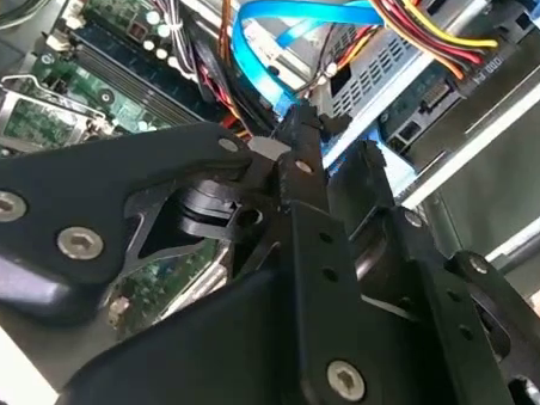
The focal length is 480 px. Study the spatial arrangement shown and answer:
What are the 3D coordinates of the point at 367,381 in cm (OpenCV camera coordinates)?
(1.3, 2.4, 6.5)

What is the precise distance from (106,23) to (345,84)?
169 millimetres

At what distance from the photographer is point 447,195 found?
0.286 meters

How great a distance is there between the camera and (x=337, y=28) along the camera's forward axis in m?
0.279

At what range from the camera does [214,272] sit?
0.330 m

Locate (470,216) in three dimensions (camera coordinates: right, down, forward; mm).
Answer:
(112, 8, 260)

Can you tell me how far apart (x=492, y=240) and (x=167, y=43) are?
22.8 centimetres

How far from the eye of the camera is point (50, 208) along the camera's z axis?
7.4 centimetres

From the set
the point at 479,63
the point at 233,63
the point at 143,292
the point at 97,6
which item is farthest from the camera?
the point at 143,292

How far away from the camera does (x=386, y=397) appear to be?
7.2 cm

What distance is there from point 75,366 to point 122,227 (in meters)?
0.021

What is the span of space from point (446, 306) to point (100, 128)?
1.019ft

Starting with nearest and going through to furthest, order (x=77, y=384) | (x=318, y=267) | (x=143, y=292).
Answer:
(x=77, y=384) → (x=318, y=267) → (x=143, y=292)

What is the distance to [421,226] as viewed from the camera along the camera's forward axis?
122 millimetres

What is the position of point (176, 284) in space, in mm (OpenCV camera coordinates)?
(-70, 61, 365)

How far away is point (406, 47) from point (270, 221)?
4.78 inches

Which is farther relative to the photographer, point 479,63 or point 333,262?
point 479,63

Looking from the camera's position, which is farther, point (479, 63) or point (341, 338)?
point (479, 63)

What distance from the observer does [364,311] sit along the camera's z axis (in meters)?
0.077

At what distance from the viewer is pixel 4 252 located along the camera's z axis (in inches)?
2.54

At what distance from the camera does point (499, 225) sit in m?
0.236

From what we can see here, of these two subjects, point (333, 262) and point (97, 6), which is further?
point (97, 6)

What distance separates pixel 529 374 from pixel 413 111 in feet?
0.360
